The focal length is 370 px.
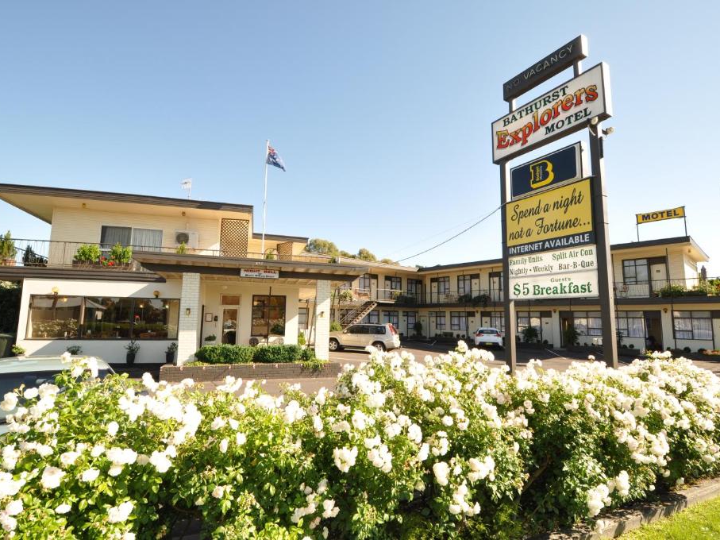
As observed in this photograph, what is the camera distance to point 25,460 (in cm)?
226

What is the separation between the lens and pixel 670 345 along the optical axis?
24090mm

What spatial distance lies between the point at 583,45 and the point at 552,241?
3590mm

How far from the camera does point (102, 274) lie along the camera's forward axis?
16.1 metres

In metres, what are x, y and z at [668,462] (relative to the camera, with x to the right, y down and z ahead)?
(3.88, 2.42, 4.71)

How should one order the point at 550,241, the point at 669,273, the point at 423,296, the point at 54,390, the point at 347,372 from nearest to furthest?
the point at 54,390 < the point at 347,372 < the point at 550,241 < the point at 669,273 < the point at 423,296

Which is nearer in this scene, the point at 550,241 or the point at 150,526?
the point at 150,526

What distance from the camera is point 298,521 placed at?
268 cm

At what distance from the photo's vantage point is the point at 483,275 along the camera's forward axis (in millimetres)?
34242

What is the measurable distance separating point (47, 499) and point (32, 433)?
45 centimetres

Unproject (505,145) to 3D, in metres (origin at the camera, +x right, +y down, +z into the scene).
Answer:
(3.08, -2.63, 7.94)

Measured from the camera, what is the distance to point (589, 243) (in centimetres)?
632

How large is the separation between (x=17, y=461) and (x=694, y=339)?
31408 mm

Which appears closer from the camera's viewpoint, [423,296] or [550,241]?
[550,241]

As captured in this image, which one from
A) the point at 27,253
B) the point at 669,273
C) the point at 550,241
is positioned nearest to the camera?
the point at 550,241

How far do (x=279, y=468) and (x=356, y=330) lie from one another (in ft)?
70.2

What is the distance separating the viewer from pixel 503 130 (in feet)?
26.2

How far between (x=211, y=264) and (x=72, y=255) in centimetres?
877

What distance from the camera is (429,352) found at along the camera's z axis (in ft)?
82.6

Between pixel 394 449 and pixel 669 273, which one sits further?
pixel 669 273

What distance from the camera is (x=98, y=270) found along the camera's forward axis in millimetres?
16336

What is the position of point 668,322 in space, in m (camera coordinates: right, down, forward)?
(19.93, 3.43, 24.22)

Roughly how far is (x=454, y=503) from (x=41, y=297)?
19039 mm
